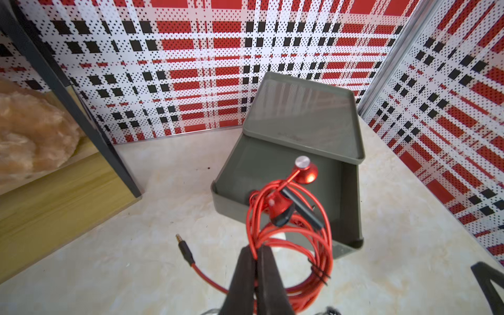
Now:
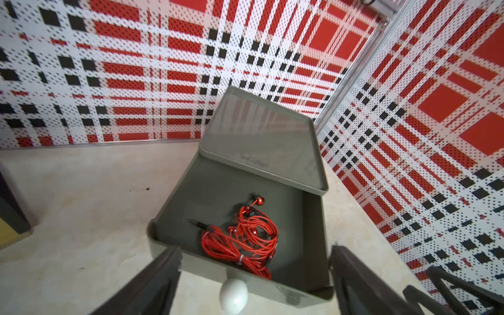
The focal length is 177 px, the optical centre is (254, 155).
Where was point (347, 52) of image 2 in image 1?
[401, 7]
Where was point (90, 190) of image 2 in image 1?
[171, 169]
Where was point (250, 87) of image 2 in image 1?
[288, 68]
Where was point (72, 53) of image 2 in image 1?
[150, 68]
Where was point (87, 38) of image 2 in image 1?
[158, 54]
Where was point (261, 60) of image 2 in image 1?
[298, 39]
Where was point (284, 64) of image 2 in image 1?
[323, 39]
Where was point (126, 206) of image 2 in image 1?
[195, 181]
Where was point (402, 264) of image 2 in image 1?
[478, 246]
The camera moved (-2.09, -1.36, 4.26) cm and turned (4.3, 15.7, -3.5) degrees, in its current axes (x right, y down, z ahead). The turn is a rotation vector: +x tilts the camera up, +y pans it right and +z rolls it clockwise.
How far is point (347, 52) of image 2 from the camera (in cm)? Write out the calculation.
Same point in image 1: (401, 7)
Lens distortion: small, but non-square pixels can throw off triangulation
Estimated depth ≈ 57.2 cm
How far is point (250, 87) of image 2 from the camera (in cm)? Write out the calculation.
Same point in image 1: (288, 68)
Lens distortion: small, but non-square pixels can throw off triangulation
Estimated depth ≈ 52.9 cm
